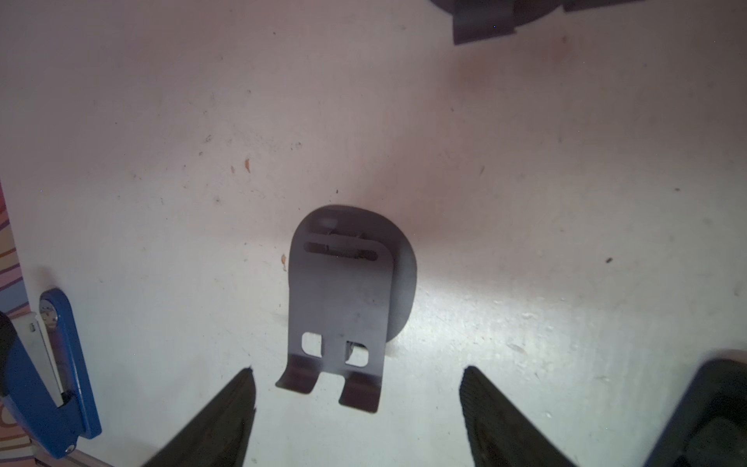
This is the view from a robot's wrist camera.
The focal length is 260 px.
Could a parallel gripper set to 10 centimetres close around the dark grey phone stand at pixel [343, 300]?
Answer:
yes
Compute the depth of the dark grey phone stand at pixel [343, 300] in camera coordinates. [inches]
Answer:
6
